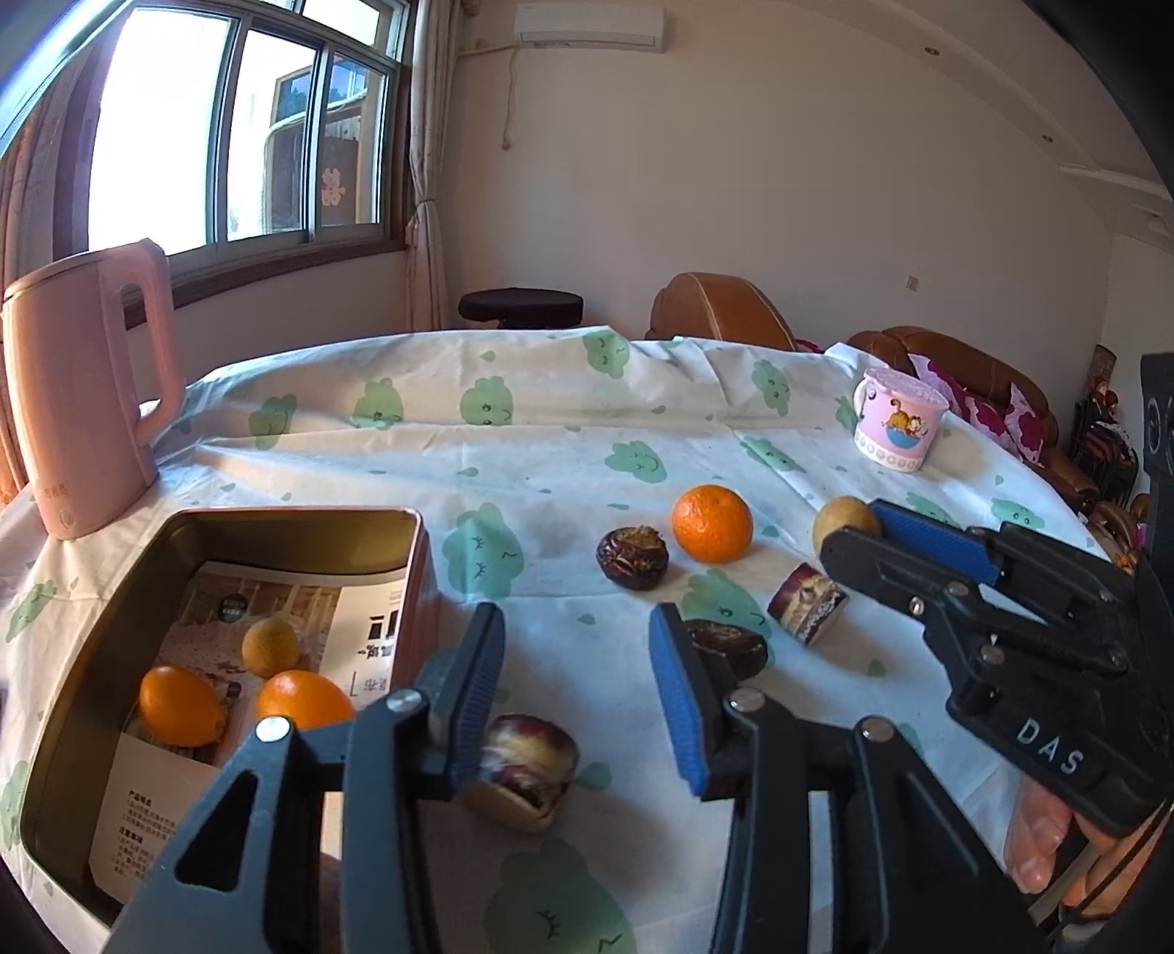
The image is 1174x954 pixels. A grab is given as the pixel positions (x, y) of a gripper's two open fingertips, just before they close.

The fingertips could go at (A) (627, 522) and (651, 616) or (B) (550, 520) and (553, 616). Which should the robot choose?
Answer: A

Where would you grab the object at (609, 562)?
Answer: [[611, 525], [661, 609]]

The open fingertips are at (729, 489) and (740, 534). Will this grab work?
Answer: No

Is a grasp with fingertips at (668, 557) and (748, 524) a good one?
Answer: Yes

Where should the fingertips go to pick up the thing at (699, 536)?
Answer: [[659, 515], [762, 554]]

